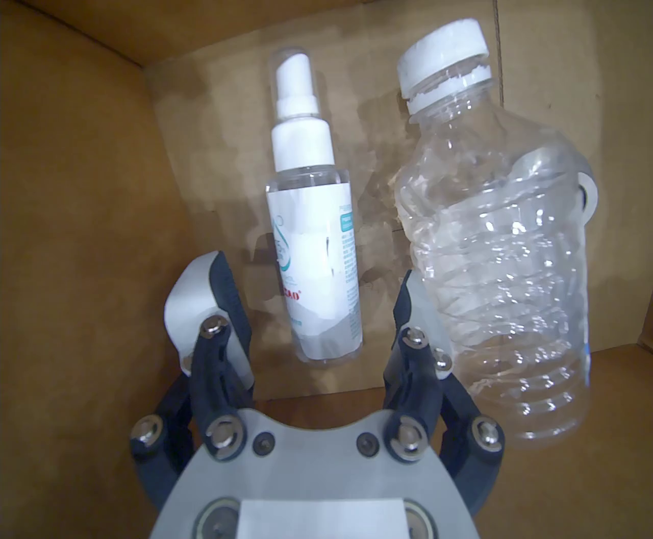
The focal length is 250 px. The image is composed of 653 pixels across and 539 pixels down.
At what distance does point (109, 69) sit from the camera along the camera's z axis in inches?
3.65

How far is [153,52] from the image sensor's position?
0.343 ft

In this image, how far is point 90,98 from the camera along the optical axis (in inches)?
3.26

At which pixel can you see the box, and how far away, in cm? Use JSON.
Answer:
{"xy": [76, 203], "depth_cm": 7.7}

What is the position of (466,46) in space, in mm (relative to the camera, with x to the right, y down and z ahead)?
(51, -78, 77)

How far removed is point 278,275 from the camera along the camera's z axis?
148mm

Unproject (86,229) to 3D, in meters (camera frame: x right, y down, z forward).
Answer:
(-0.079, -0.015, 0.079)

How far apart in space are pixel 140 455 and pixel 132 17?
5.77 inches

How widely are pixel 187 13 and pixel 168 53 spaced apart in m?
0.032

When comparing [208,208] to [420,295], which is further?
[208,208]

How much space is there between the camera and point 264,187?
0.132m

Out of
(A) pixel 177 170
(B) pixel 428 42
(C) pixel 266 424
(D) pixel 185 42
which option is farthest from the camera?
(A) pixel 177 170

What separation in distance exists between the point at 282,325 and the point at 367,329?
0.182 ft

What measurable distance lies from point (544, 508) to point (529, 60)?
0.684 feet

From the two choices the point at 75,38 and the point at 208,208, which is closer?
the point at 75,38

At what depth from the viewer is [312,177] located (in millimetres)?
95

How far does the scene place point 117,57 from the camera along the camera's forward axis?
0.320 feet

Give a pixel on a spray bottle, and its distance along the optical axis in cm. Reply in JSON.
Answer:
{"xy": [314, 246], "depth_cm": 10.0}

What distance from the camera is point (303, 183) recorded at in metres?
0.094

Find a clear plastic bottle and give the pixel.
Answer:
[495,287]
